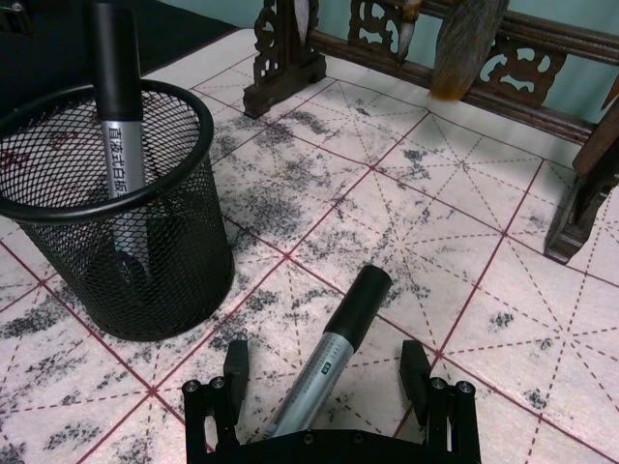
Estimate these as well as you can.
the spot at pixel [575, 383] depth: 0.181 m
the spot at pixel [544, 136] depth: 0.317 m
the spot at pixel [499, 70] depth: 0.232 m
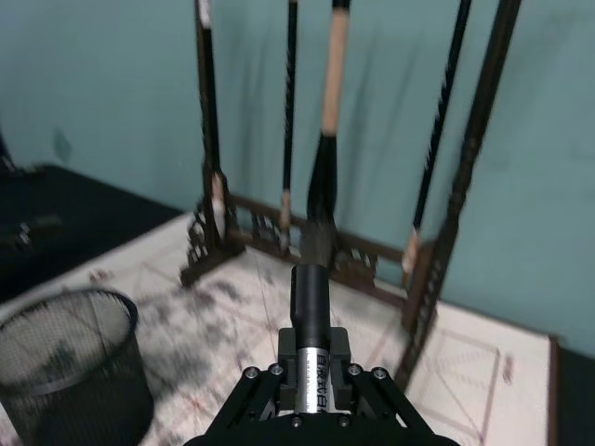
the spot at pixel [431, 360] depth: 0.338 m
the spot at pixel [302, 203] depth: 0.472 m
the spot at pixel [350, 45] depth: 0.368 m
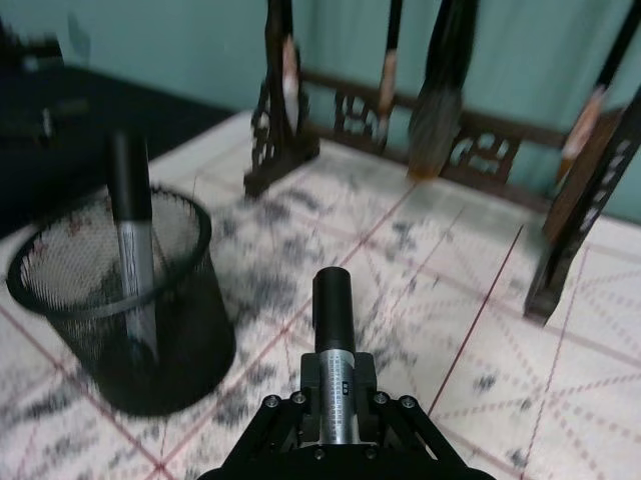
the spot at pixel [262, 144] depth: 0.338 m
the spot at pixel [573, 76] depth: 0.304 m
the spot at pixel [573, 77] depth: 0.304 m
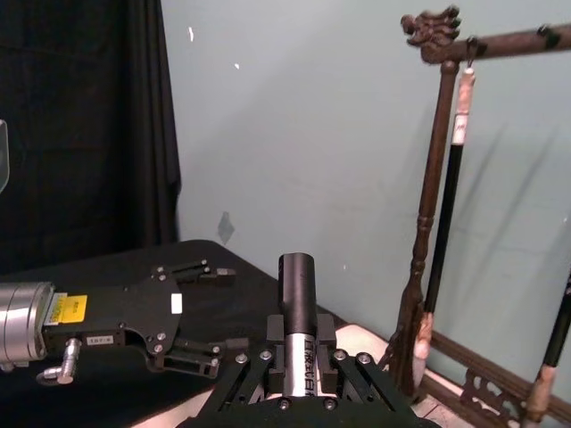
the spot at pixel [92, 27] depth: 0.761 m
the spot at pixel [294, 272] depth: 0.171 m
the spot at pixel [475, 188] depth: 0.353 m
